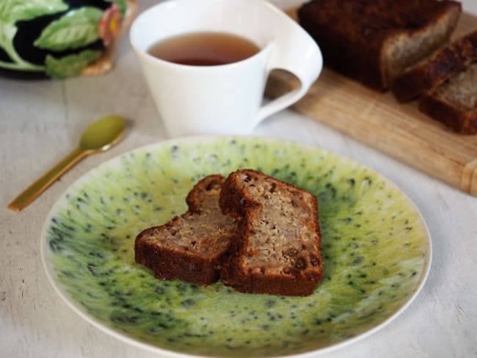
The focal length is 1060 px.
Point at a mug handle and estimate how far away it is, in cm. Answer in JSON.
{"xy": [293, 62], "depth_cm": 70.6}
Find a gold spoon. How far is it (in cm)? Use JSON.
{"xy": [86, 147], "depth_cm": 72.5}
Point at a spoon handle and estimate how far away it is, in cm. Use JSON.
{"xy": [47, 180], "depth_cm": 69.5}
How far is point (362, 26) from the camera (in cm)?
77.3
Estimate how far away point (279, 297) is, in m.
0.592
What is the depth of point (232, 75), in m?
0.691
